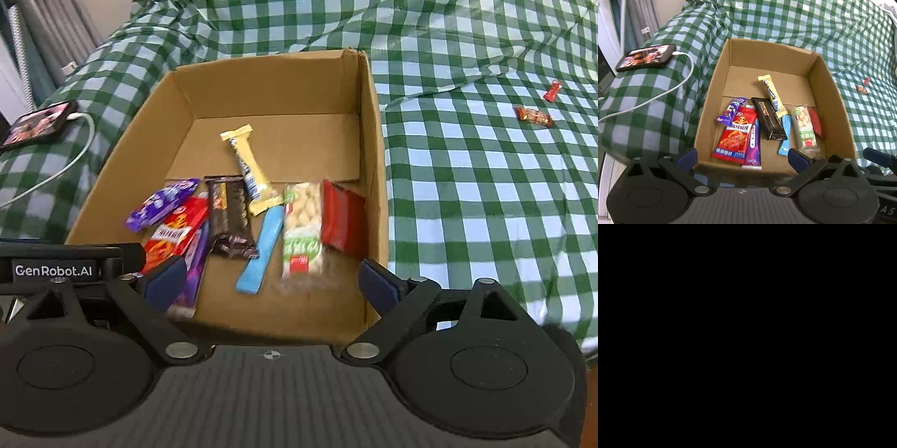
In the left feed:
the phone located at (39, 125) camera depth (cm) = 34.0
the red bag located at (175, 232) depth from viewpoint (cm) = 33.4
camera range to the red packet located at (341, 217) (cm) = 29.1
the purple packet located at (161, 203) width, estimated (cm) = 3.0
